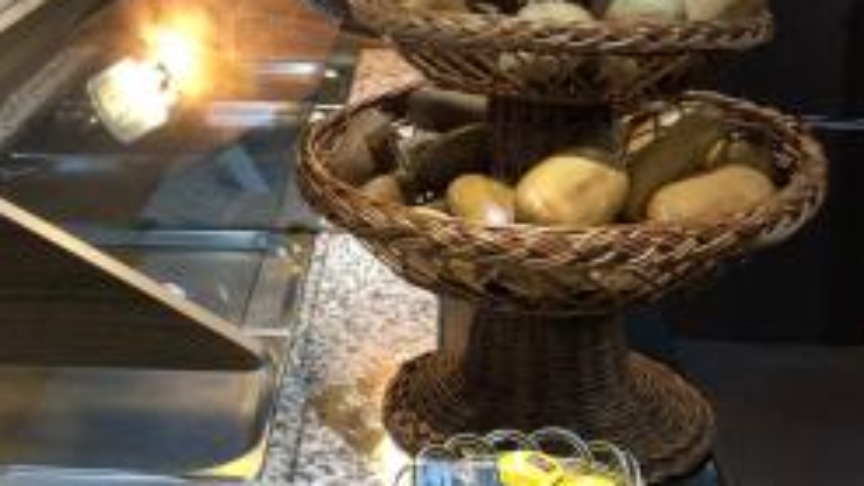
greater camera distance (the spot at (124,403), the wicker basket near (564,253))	spot at (124,403)
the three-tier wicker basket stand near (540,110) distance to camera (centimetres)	204
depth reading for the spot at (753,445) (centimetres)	413
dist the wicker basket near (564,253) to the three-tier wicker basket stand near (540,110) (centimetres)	22
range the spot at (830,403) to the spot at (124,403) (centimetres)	245
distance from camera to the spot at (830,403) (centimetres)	434
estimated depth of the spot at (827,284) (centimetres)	457
